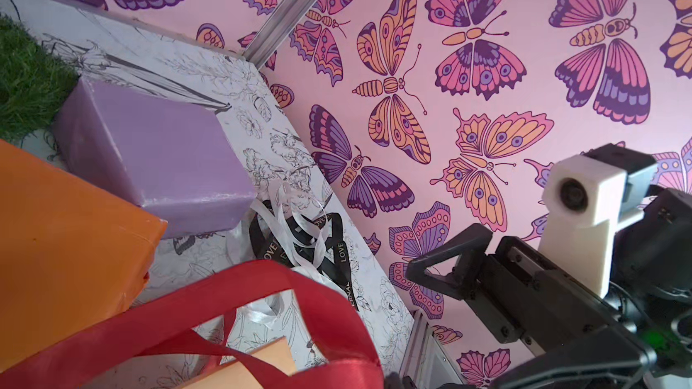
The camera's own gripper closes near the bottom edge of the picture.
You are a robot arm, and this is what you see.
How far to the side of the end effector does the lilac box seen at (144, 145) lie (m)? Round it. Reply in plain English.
Around 0.23 m to the left.
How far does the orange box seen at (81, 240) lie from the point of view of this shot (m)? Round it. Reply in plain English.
Close to 0.20 m.
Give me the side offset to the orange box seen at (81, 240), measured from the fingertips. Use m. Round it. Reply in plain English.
About 0.22 m to the left, I think.
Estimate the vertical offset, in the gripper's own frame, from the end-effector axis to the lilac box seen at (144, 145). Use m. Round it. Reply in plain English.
A correction of 0.03 m up.
